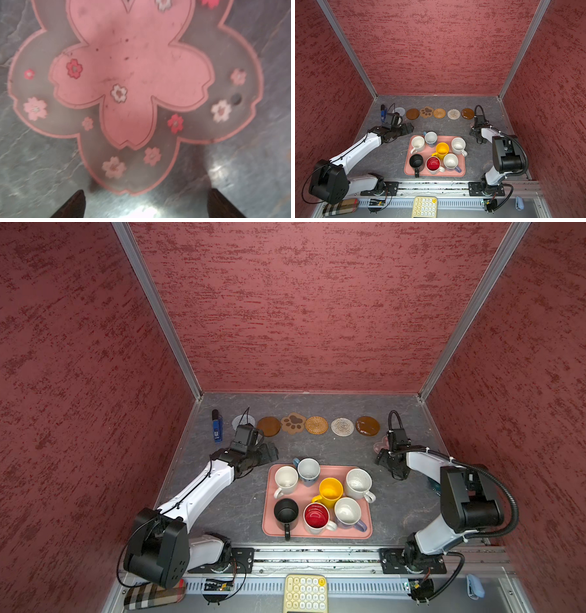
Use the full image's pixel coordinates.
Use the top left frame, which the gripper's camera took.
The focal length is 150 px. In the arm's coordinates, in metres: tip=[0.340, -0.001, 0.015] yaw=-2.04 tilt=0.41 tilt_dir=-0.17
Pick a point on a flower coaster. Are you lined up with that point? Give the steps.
Flower coaster: at (132, 68)
Going straight down, the gripper lands at: (143, 194)
Gap right in the picture ≈ -0.006 m
Gap up in the picture ≈ 0.079 m
Picture right, in the arm's axes = (cos(yaw), sin(yaw)) = (cos(-2.04), sin(-2.04)) = (-0.452, -0.892)
Picture up, in the arm's axes = (-sin(yaw), cos(yaw)) = (0.892, -0.452)
Move = gap right · picture right + gap up · picture up = -0.006 · (-0.452, -0.892) + 0.079 · (0.892, -0.452) = (0.073, -0.030) m
Goal = tip + move = (0.340, -0.001) + (0.073, -0.030) = (0.413, -0.031) m
Distance to move = √(0.073² + (-0.030)²) = 0.079 m
Lined up (within 0.02 m)? 0.079 ≥ 0.02, so no
